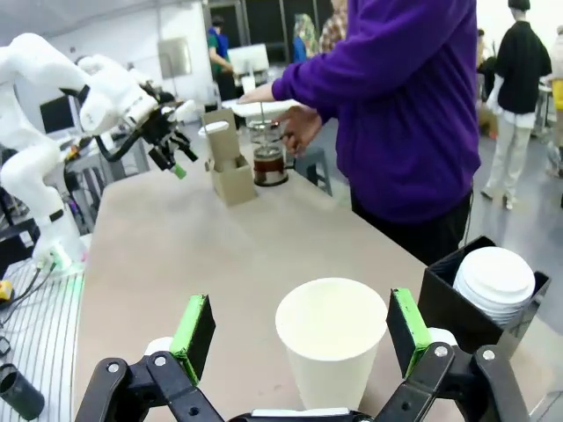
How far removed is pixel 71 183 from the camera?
2.10 m

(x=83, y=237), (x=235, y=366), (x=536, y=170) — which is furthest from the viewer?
(x=536, y=170)

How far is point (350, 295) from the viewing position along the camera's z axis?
0.875 ft

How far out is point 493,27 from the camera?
3837mm

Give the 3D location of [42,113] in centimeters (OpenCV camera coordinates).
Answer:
(-247.9, -108.6, 253.7)

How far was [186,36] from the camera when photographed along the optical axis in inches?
212.28

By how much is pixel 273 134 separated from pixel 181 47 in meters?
5.92

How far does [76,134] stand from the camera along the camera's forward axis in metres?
2.64

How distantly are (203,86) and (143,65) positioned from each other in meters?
1.30

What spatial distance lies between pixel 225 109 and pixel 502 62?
2181 millimetres

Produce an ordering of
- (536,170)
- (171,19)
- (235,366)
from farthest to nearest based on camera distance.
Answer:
(171,19) → (536,170) → (235,366)

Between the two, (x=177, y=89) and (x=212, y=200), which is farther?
(x=177, y=89)

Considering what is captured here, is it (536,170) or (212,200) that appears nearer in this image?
(212,200)

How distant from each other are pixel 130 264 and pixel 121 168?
2.15 m

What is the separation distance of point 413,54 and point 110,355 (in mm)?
679

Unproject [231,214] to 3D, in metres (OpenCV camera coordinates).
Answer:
(-0.118, -0.010, 0.752)

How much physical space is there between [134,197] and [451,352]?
988mm

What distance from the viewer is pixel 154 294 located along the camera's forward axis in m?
0.53

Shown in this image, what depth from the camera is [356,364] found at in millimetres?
212

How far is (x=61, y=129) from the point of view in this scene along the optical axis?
8.559 feet

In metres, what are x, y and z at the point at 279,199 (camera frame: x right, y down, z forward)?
(-0.005, -0.047, 0.788)

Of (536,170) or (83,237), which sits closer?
(83,237)

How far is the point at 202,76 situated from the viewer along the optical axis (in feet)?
19.18
